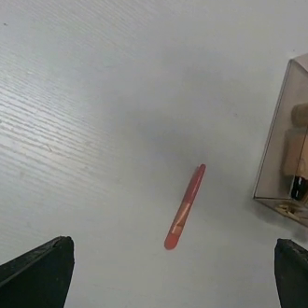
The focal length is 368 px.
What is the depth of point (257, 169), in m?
0.50
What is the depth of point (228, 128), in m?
0.47
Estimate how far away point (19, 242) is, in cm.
32.7
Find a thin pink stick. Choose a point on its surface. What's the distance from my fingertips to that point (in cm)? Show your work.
Where the fingertips would meet: at (171, 245), depth ≈ 14.9 cm
Thin pink stick: at (185, 207), depth ≈ 42.4 cm
Forward = object depth - fingertip depth = 42.4 - 14.9 = 27.5 cm
Right of the fingertips ≈ 0.5 cm
Down from the fingertips ≈ -1.3 cm
Distance = √(forward² + right² + down²) = √(27.5² + 0.5² + (-1.3)²) = 27.5 cm
